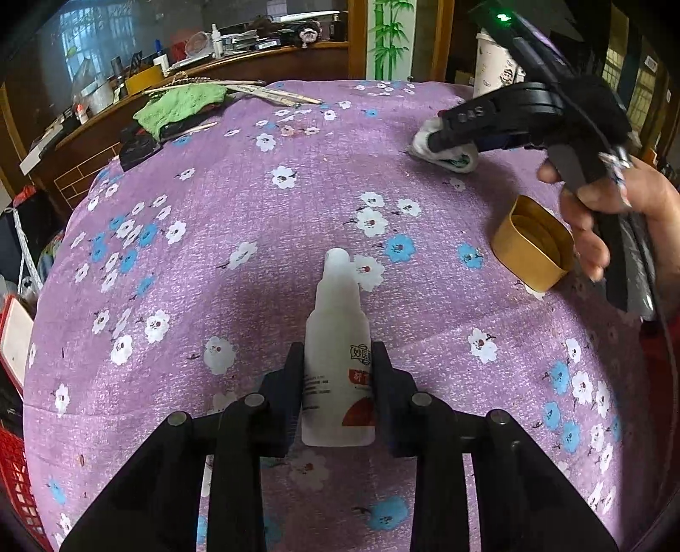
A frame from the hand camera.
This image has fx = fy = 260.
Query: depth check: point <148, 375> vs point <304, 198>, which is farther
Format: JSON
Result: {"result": "point <304, 198>"}
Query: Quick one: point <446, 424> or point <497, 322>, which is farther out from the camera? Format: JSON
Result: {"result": "point <497, 322>"}
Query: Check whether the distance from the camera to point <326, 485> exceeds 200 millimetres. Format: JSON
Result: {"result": false}
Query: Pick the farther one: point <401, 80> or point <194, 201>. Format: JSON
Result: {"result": "point <401, 80>"}
